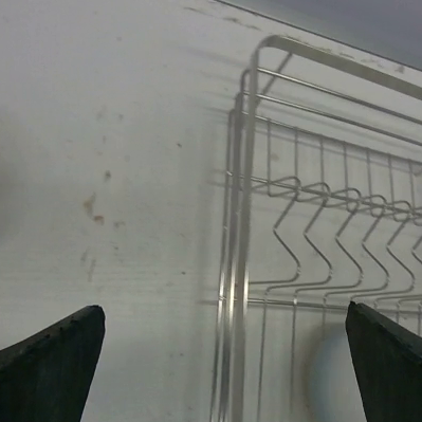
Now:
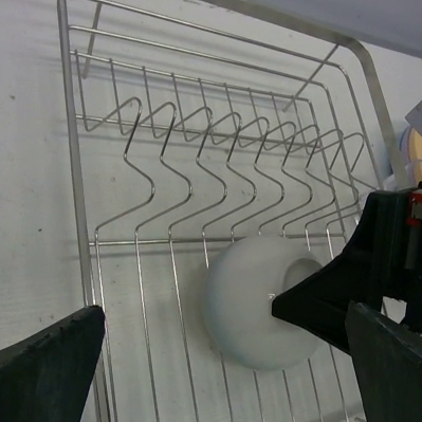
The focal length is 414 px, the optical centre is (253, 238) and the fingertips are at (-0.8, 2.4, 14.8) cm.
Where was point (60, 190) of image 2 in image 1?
[206, 238]
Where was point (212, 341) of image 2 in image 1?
[314, 413]
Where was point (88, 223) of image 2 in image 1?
[231, 278]
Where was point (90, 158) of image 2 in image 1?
[241, 216]
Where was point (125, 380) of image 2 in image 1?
out of view
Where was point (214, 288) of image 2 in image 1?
[324, 362]
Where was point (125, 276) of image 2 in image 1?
[250, 334]
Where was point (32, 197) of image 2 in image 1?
[181, 241]
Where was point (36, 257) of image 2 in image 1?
[177, 298]
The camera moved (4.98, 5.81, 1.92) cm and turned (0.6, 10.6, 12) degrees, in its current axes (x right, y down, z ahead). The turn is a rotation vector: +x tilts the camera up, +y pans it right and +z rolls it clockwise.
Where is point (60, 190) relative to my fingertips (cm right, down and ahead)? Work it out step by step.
Match in image 1: (206, 238)
Lens distortion: small
With the camera's turn undone = (206, 238) rotated by (-0.6, -10.6, -12) degrees = (128, 261)
Shift in y = 261 − 190 = 71 px
Pixels from centre = 261 − 238 = 23 px
Depth = (focal length × move down − pixels from centre × move ahead) / shift = (414 × 5.81 − 23 × 1.92) / 71 = (2405.34 − 44.16) / 71 = 2361.18 / 71 = 33.3 cm
Right of the camera = (x − centre x) × depth / focal length = (60 − 253) × 33.3 / 414 = -15.5 cm
Down from the camera = (y − centre y) × depth / focal length = (190 − 238) × 33.3 / 414 = -3.9 cm
From the fingertips = (right, down, depth) − fingertips = (-15.5, -3.9, 33.3) − (-0.8, 2.4, 14.8) = (-14.7, -6.3, 18.5) cm
Between the fingers? no
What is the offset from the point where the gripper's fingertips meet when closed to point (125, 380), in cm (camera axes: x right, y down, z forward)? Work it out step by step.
Match in image 1: out of view, so can't triangulate
Depth by eye ≈ 31.5 cm
Right of the camera = (x − centre x) × depth / focal length = (125 − 253) × 31.5 / 414 = -9.7 cm
Down from the camera = (y − centre y) × depth / focal length = (380 − 238) × 31.5 / 414 = 10.8 cm
From the fingertips = (right, down, depth) − fingertips = (-9.7, 10.8, 31.5) − (-0.8, 2.4, 14.8) = (-8.9, 8.4, 16.7) cm
Between the fingers? no
